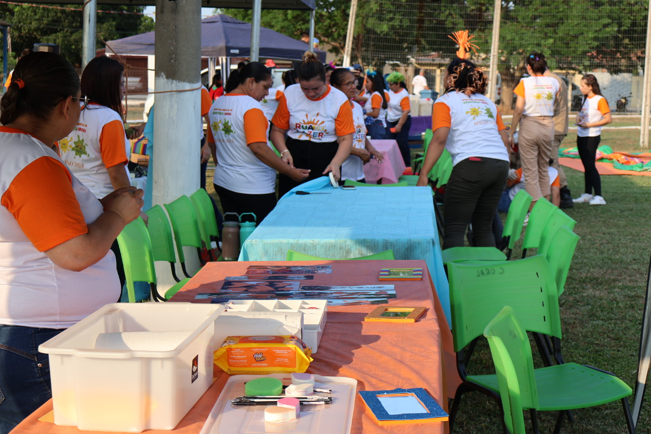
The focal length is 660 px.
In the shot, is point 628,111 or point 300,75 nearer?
point 300,75

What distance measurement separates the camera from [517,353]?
77.5 inches

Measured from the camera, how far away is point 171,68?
166 inches

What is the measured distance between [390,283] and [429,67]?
16.5 m

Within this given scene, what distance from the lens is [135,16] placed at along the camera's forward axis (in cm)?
3417

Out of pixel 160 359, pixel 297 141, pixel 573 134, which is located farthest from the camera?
pixel 573 134

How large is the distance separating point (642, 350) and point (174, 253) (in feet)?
7.56

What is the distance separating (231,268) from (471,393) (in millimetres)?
1332

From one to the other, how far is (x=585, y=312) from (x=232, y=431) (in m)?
3.60

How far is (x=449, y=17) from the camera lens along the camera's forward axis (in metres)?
15.6

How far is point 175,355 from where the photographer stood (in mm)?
1271

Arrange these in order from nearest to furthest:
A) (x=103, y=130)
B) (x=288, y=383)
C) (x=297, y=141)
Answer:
(x=288, y=383)
(x=103, y=130)
(x=297, y=141)

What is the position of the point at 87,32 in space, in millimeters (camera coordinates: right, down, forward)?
(-2114, -1637, 5784)

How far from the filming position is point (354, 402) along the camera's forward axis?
145cm

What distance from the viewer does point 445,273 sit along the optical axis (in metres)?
3.28

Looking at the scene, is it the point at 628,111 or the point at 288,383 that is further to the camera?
the point at 628,111

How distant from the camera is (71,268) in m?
1.62

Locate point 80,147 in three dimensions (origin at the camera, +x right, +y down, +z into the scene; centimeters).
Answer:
(-113, -32, 301)

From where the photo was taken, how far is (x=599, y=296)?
4.68 metres

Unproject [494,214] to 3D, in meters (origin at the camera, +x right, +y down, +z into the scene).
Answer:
(1.17, -0.02, 4.56)

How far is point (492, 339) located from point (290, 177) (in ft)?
9.90

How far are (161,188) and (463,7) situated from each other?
1368cm

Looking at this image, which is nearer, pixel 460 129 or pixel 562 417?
pixel 562 417
